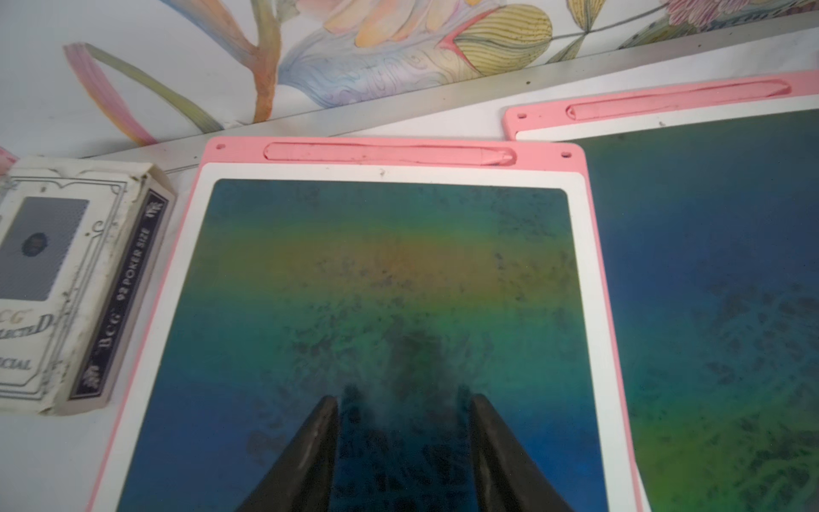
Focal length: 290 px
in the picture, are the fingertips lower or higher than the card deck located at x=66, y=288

In the picture, the fingertips appear lower than the card deck located at x=66, y=288.

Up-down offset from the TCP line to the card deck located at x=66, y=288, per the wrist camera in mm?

Approximately 24 millimetres up.

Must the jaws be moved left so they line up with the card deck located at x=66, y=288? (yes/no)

yes

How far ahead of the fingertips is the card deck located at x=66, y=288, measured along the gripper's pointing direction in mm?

Approx. 33 millimetres.

